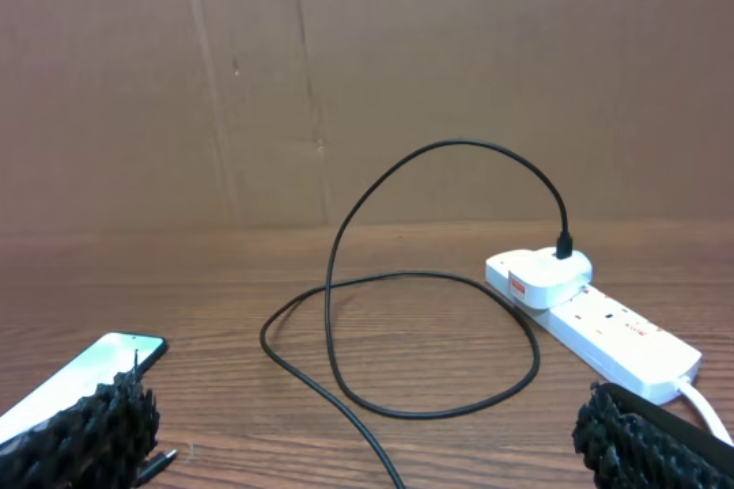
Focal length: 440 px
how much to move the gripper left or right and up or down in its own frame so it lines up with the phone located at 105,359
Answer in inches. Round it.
The gripper should go 10 in to the left and 8 in down.
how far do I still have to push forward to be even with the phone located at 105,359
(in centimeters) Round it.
Looks like 25 cm.
